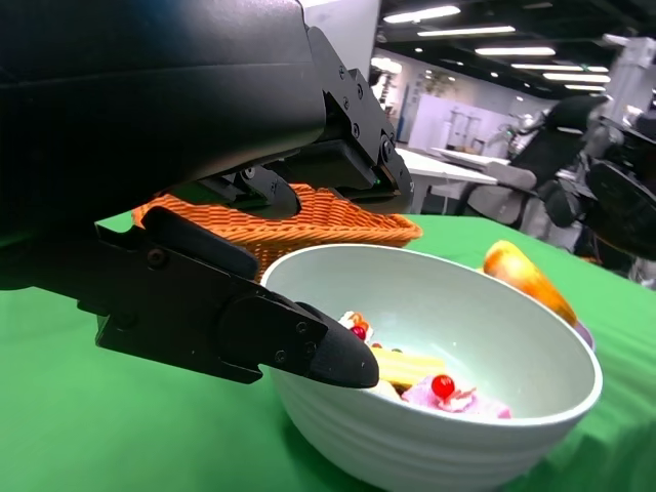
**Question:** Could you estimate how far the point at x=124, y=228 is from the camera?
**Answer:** 0.520 m.

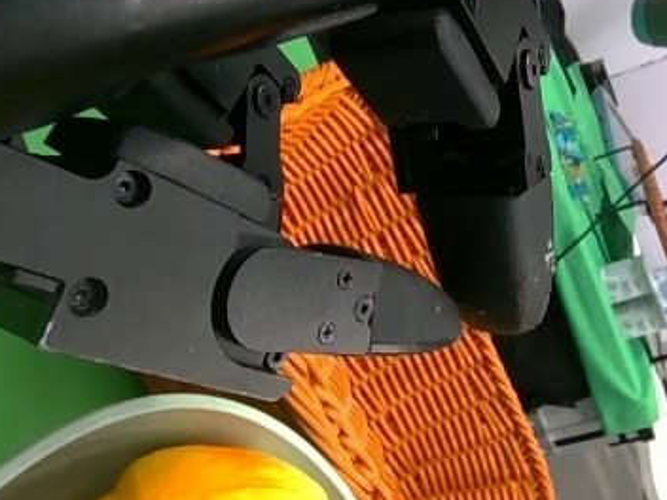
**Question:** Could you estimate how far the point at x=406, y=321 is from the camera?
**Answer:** 0.138 m.

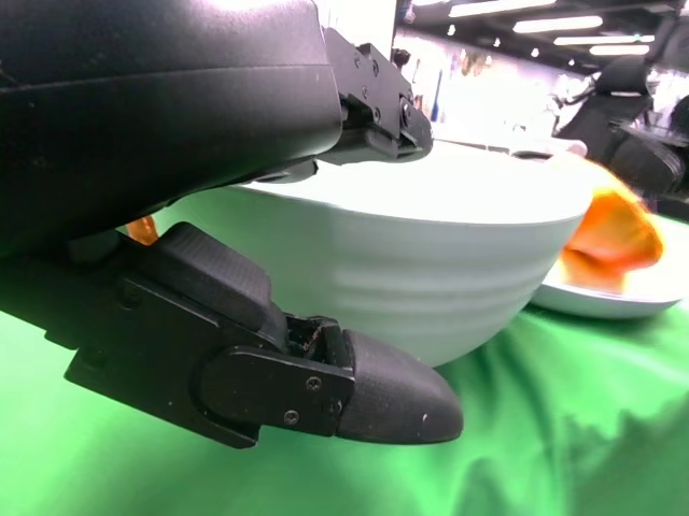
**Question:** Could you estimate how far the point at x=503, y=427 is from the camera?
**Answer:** 0.180 m.

